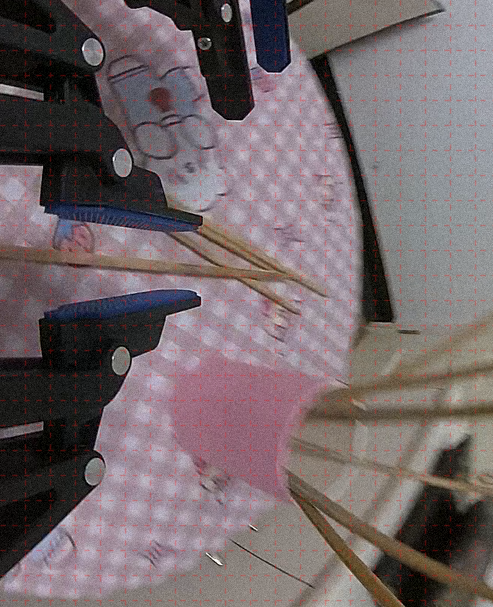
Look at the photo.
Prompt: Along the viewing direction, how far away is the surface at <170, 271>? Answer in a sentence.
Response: I'd say 250 millimetres.

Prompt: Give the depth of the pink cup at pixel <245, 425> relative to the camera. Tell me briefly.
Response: 197 millimetres.

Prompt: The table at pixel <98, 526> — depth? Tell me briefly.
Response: Depth: 207 millimetres.

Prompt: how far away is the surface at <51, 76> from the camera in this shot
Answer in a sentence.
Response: I'd estimate 59 millimetres.

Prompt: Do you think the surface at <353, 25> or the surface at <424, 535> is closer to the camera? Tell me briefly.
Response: The surface at <424, 535>, by the look of it.

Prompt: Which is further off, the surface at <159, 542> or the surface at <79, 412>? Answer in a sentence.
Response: That would be the surface at <159, 542>.

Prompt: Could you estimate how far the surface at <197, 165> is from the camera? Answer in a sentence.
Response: I'd say 261 millimetres.

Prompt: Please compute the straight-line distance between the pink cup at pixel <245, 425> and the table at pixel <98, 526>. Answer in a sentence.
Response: My estimate is 139 millimetres.

